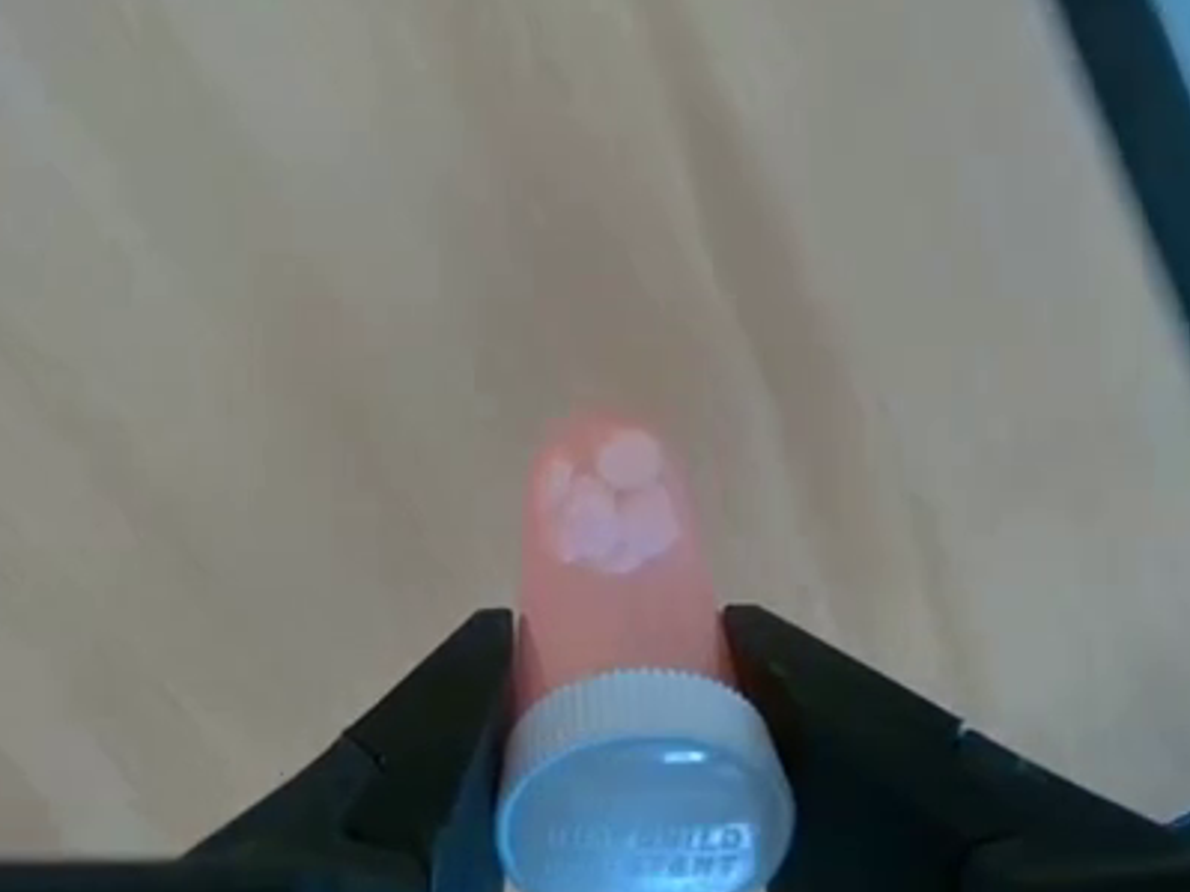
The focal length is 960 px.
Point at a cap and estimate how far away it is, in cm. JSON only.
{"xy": [645, 815], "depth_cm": 8.3}
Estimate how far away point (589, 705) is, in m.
0.08
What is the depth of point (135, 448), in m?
0.15
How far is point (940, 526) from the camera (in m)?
0.16
